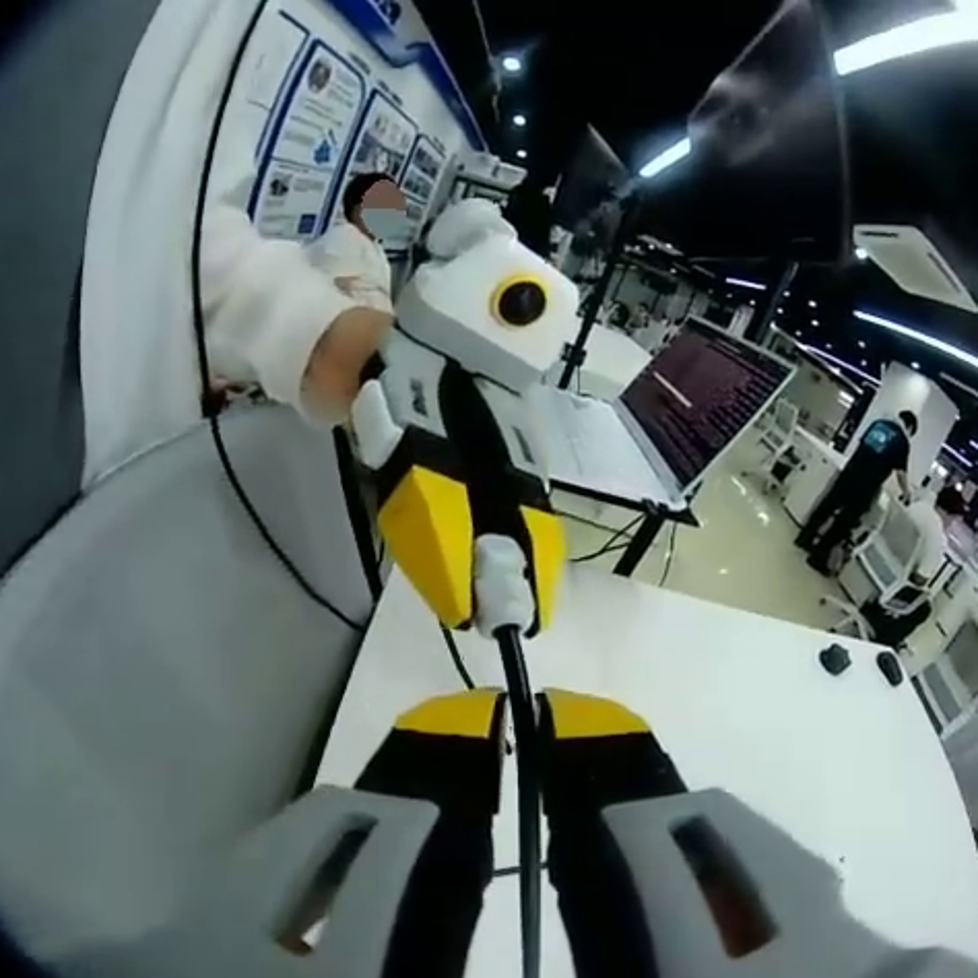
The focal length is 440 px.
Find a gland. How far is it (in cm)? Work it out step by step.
Pixel: (506, 587)
Edge pixels: (473, 586), (528, 583)
Size in the image = √((528 - 473)² + (586 - 583)²) = 55 px
Actual size ≈ 1.7 cm
Distance = focal length × actual size / size in the image = 440 × 1.7 / 55 = 13.6 cm
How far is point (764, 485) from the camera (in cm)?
400.4
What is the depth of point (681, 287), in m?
4.524
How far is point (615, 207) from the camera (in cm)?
131.2
